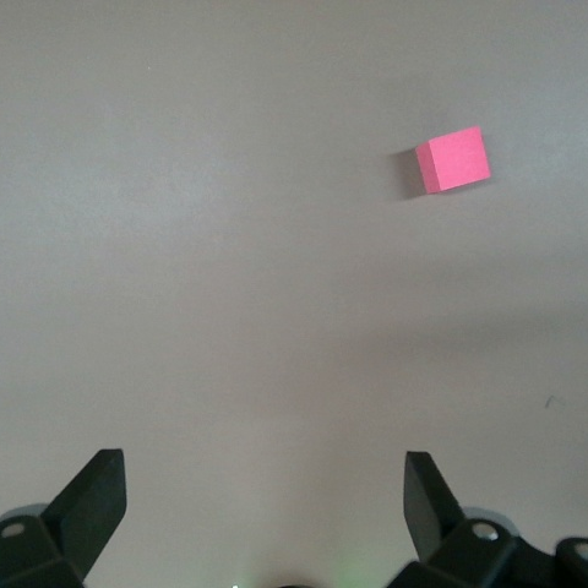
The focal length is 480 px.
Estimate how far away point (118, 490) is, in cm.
14.8
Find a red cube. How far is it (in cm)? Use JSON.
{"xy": [452, 159], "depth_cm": 53.3}
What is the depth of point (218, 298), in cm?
62.2
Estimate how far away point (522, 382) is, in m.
0.639
